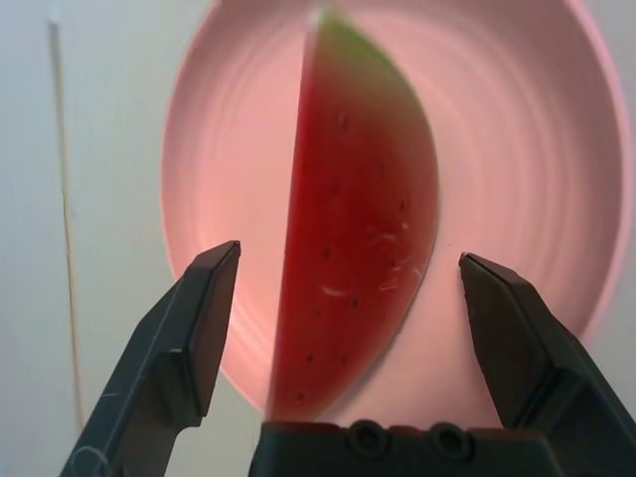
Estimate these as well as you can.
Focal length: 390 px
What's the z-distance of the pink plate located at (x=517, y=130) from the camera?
0.123 meters
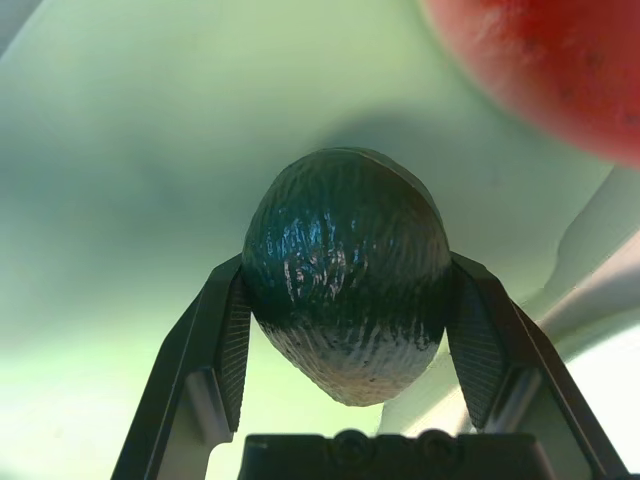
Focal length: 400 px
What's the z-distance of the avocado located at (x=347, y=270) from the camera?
0.094 meters
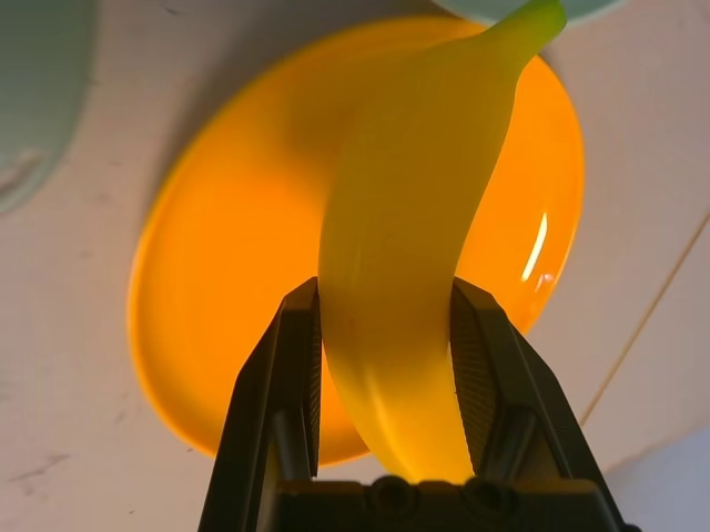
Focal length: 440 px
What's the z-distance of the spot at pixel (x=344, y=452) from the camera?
0.210 meters
